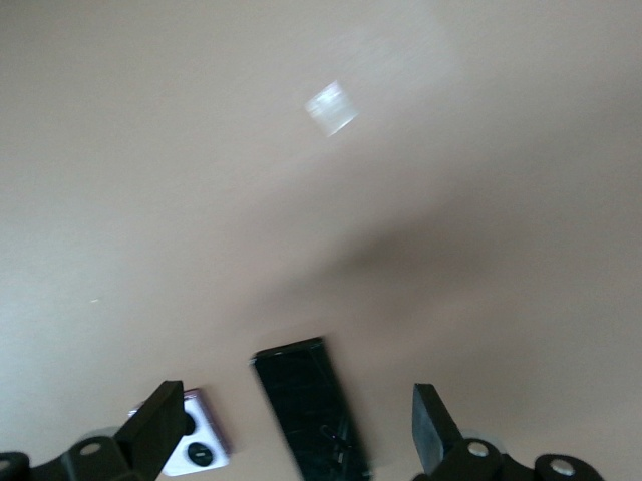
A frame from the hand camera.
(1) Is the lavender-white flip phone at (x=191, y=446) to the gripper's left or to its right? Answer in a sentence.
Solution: That's left.
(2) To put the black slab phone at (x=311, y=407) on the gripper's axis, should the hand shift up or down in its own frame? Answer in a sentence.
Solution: Move down.
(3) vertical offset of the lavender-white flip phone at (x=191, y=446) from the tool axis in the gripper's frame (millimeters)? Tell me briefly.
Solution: Roughly 158 millimeters down.
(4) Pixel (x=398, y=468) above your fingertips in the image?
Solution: No.
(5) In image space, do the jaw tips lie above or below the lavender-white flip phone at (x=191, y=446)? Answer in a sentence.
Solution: The jaw tips appear above the lavender-white flip phone at (x=191, y=446) in the image.
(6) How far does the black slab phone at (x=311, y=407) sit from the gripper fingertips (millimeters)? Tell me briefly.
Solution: About 211 millimeters.
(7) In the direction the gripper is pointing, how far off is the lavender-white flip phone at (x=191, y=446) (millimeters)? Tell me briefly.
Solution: Around 208 millimeters to go.
